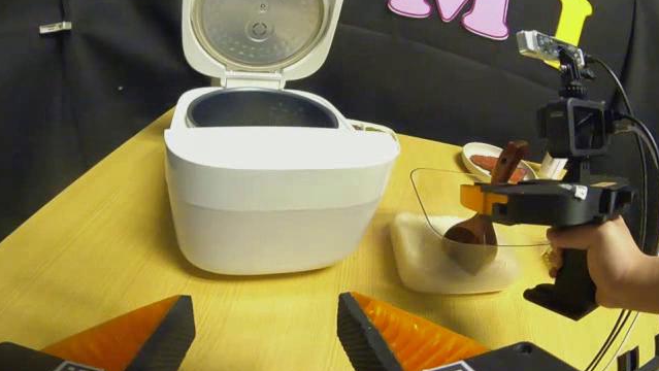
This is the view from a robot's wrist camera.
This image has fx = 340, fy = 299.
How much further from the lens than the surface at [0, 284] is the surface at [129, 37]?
46.2cm
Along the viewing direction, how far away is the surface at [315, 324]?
33.2cm
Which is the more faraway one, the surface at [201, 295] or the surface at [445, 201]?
The surface at [445, 201]
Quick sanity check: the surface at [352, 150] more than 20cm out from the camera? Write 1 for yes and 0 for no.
1
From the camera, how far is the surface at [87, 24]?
61.3cm
